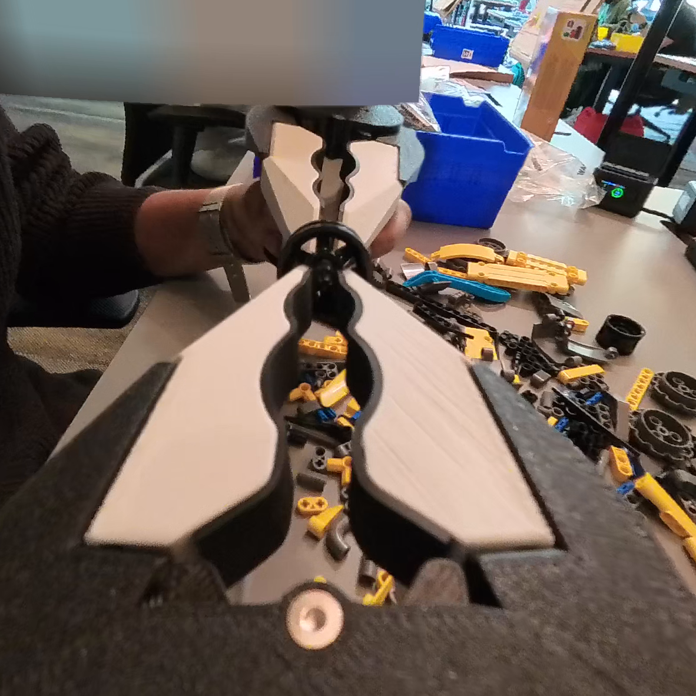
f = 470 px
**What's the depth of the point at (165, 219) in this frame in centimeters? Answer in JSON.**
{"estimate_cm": 36.4}

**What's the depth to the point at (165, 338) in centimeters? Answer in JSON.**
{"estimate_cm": 33.7}

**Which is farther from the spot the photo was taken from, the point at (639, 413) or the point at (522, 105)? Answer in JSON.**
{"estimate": "point at (522, 105)"}

